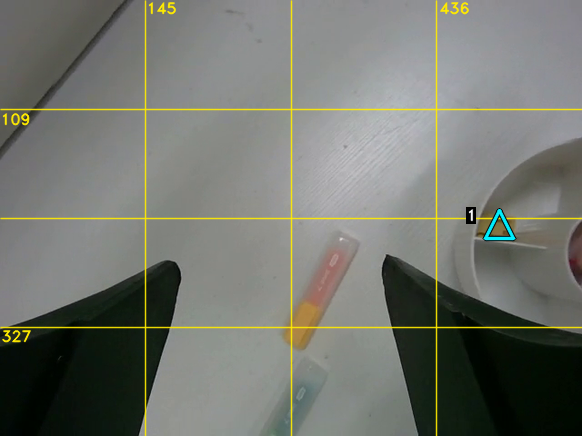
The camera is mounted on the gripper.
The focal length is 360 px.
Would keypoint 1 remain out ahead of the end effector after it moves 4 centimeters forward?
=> Yes
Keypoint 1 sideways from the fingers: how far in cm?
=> 16.1 centimeters right
